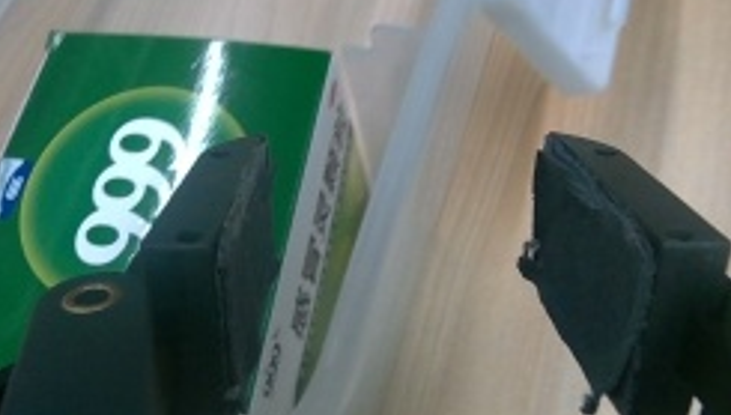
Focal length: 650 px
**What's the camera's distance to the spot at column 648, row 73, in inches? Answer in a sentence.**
The camera sees the spot at column 648, row 73 at a depth of 9 in.

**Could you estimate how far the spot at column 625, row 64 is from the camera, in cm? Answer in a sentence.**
In this image, the depth of the spot at column 625, row 64 is roughly 24 cm.

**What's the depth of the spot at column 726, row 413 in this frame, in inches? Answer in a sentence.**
From the viewpoint of this photo, the spot at column 726, row 413 is 3 in away.

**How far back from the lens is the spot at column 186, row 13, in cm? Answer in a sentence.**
The camera is separated from the spot at column 186, row 13 by 27 cm.

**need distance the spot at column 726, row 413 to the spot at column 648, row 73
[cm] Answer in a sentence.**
The straight-line distance between the spot at column 726, row 413 and the spot at column 648, row 73 is 19 cm.

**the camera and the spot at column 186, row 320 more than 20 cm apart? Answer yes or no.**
No.

